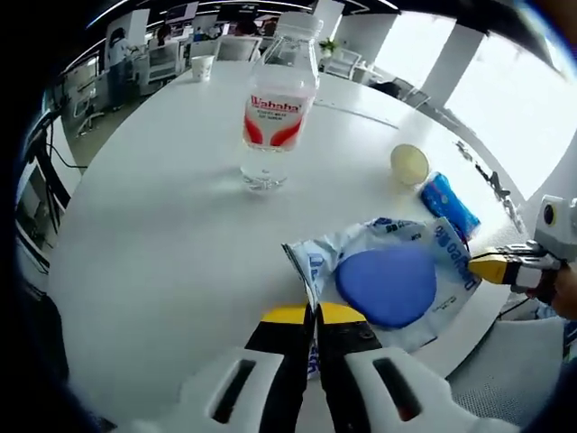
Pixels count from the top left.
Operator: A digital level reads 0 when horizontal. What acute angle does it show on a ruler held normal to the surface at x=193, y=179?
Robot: 90 degrees.
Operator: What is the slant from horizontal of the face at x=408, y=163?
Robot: 86 degrees.
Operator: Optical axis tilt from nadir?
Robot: 38 degrees.
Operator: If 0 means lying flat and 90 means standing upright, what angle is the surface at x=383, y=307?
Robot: 6 degrees.
